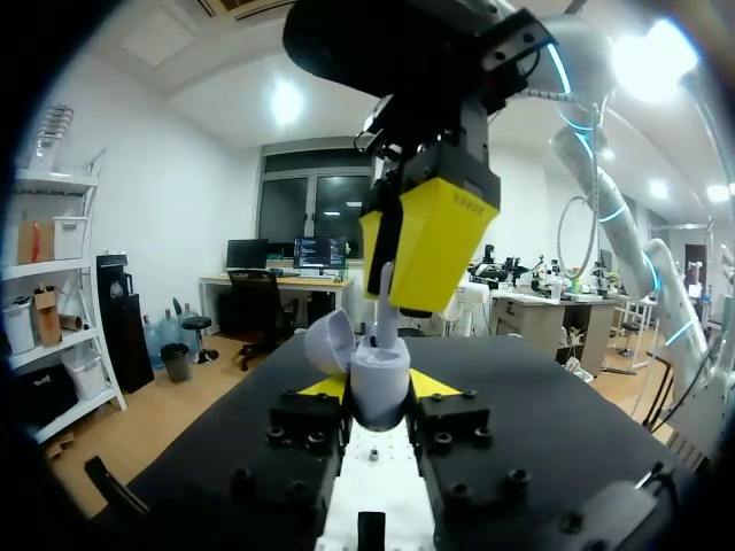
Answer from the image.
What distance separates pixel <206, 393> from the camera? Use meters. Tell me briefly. 1.26 m from the camera.
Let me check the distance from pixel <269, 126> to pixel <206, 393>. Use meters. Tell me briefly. Approximately 2.76 m.
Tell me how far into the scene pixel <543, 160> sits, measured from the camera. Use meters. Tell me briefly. That's 2.34 m.
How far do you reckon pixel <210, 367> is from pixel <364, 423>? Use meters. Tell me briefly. Just about 2.20 m.
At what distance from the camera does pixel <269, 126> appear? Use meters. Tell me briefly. Roughly 2.19 m.
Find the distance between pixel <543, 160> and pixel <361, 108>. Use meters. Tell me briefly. Looks like 2.39 m.
